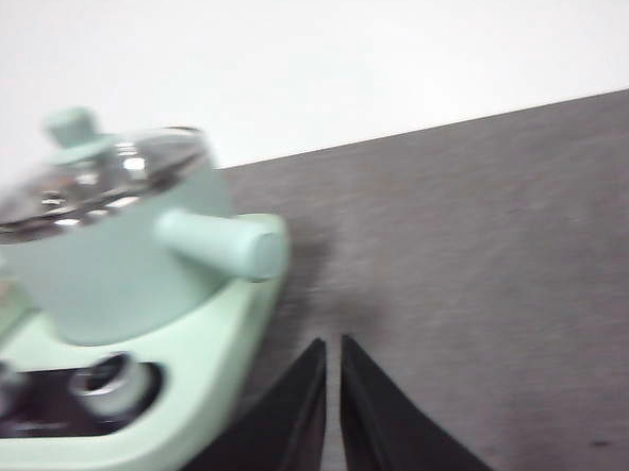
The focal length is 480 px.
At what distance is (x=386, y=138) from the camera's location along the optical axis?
70.3cm

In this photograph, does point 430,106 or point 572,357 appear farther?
point 430,106

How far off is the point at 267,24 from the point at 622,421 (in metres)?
0.618

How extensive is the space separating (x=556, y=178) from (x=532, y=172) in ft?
0.094

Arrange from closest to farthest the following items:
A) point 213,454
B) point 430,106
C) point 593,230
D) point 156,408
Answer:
point 213,454, point 156,408, point 593,230, point 430,106

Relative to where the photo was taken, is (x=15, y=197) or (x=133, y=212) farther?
(x=15, y=197)

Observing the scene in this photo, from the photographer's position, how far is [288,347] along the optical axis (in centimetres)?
34.9

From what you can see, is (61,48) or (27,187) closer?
(27,187)

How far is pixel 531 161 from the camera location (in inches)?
20.23

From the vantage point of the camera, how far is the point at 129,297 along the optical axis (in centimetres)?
29.9

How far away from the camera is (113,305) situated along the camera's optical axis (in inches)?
11.79

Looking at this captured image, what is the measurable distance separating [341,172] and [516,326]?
1.195 feet

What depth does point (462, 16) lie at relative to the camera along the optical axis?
619 millimetres

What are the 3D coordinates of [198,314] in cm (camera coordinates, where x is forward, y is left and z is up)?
(31.5, 7.5, -5.1)

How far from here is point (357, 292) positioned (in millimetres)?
385

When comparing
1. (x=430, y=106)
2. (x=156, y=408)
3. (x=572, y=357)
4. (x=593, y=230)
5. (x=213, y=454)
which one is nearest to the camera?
(x=213, y=454)

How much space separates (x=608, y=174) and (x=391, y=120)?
32.3cm

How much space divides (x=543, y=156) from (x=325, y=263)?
27.3cm

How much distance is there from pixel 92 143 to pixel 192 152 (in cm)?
6.4

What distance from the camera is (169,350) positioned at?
0.289 meters

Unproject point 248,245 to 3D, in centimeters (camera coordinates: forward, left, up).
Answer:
(24.1, 3.3, -0.5)

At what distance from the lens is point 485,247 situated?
0.394 metres

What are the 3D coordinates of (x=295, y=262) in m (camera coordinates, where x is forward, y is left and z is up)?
(0.454, 0.018, -0.025)
